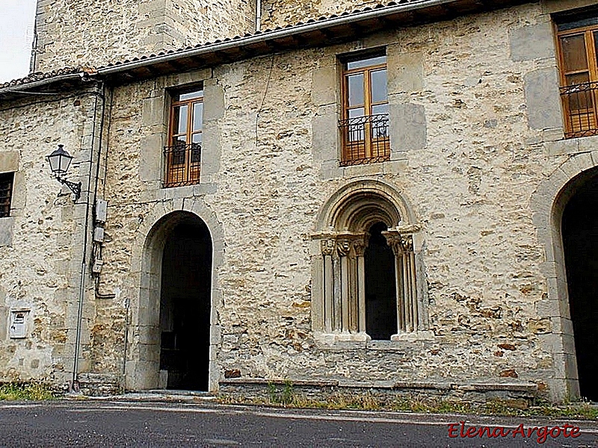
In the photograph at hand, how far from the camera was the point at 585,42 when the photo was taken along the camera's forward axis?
830 centimetres

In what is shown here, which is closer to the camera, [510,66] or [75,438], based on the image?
[75,438]

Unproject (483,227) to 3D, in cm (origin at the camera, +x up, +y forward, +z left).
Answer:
(-4, 812, -224)

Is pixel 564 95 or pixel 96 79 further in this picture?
pixel 96 79

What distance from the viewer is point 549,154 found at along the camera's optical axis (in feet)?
26.2

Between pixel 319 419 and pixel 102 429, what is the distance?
1.98 metres

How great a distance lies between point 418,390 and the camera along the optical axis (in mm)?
7883

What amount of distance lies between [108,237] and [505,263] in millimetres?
5934

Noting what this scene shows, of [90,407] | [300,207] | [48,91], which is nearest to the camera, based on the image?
[90,407]

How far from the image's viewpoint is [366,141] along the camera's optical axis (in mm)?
9172

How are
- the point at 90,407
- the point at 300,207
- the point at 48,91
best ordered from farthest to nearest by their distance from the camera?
the point at 48,91 > the point at 300,207 > the point at 90,407

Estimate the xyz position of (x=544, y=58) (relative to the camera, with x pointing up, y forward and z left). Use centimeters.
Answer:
(204, 823, -303)

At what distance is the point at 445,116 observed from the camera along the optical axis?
28.4 ft

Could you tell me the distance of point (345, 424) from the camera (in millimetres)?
5633

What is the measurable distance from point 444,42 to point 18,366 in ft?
25.7

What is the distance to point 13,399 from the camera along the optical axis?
29.8 feet

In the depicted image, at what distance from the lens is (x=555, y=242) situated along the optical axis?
25.8ft

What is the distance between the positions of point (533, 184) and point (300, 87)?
354cm

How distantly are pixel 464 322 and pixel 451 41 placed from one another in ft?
12.1

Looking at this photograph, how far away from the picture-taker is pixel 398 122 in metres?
8.92

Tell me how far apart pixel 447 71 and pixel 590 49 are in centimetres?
174

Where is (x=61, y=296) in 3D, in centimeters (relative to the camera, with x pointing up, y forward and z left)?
(-110, 1011, 360)
